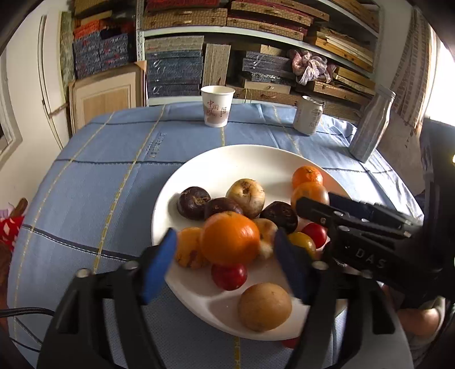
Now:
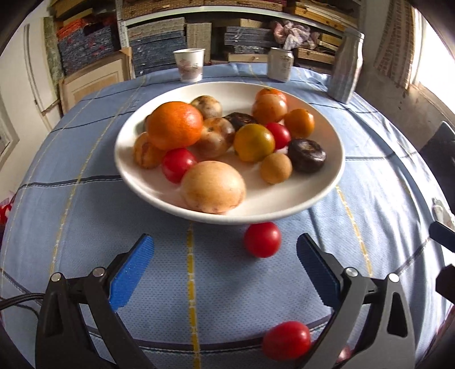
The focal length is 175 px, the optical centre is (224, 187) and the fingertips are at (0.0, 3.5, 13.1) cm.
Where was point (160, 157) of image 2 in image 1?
[207, 264]
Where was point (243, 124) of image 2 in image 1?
[288, 226]
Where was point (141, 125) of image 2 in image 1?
[173, 202]
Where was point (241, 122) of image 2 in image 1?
[285, 220]
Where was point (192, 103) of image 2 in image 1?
[235, 189]
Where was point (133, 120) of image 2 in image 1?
[165, 195]
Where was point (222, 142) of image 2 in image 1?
[271, 253]
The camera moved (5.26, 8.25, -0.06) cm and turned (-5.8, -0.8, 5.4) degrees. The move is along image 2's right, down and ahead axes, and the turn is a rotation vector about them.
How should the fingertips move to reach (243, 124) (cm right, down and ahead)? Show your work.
Match in image 1: (288, 226)
Lens distortion: small
With the camera's turn undone = (288, 226) rotated by (5.8, 0.8, -5.4) degrees = (292, 202)
Disparity in y = 202 - 124 = 78 px
Pixels from centre = 202 - 187 = 15 px
Depth = (focal length * move down - pixels from centre * move ahead) / disparity = (175 * 8.25 - 15 * (-0.06)) / 78 = (1443.75 - (-0.9)) / 78 = 1444.65 / 78 = 18.5 cm
Right of the camera ≈ 2.1 cm
Down from the camera ≈ -6.9 cm
Offset = (right, down, depth) - fingertips = (2.1, -6.9, 18.5) - (0.0, 3.5, 13.1) = (2.1, -10.4, 5.4) cm
Is that point where the fingertips would close? no
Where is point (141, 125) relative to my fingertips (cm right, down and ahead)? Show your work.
Match in image 1: (173, 202)
Lens distortion: too large to triangulate
Depth ≈ 19.4 cm
Right of the camera ≈ -10.6 cm
Down from the camera ≈ -7.8 cm
Offset = (right, down, depth) - fingertips = (-10.6, -7.8, 19.4) - (0.0, 3.5, 13.1) = (-10.6, -11.3, 6.3) cm
Is that point where the fingertips would close? no
